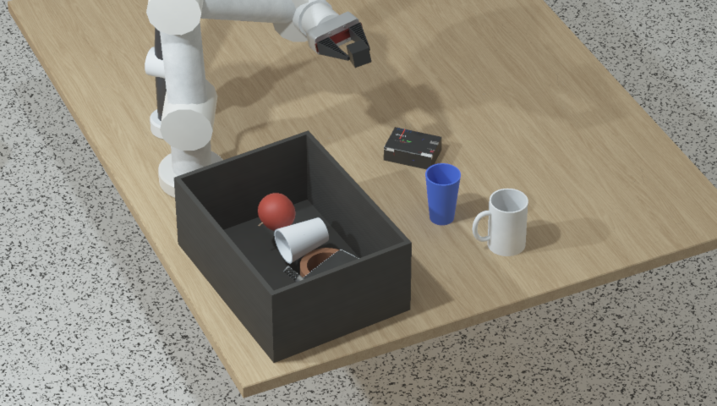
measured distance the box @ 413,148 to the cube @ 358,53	0.34 metres.
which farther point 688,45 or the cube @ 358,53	Point 688,45.
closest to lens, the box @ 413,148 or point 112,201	The box @ 413,148.
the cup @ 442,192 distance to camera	4.68 metres.
